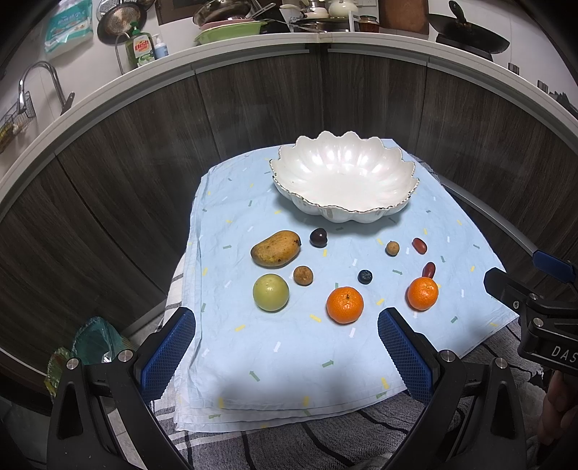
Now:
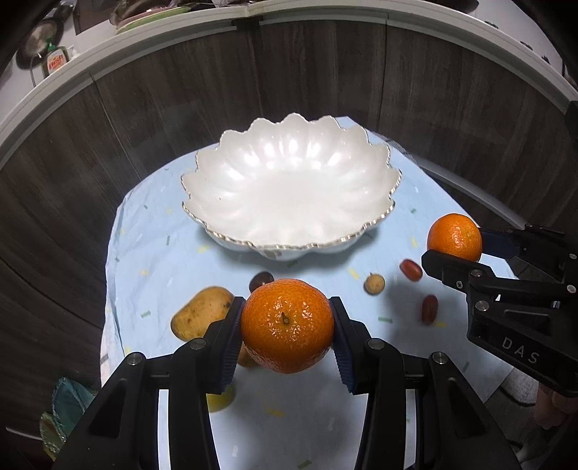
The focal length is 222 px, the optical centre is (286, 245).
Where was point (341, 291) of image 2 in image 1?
[371, 251]
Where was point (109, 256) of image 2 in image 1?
[195, 208]
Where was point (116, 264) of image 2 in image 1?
[203, 213]
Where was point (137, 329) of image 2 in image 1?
[217, 256]
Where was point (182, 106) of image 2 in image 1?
[262, 109]
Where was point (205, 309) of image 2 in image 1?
[281, 240]
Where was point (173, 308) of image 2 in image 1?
[254, 242]
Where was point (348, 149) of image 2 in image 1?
[387, 162]
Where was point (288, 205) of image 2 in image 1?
[341, 194]
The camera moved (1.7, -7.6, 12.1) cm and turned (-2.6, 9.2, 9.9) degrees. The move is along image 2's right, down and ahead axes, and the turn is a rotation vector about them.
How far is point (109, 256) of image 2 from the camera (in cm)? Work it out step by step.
In image 1: (195, 208)
Lens distortion: too large to triangulate
Depth ≈ 27.3 cm
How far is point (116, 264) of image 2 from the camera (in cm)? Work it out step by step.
In image 1: (203, 213)
Lens distortion: too large to triangulate
Depth ≈ 26.2 cm
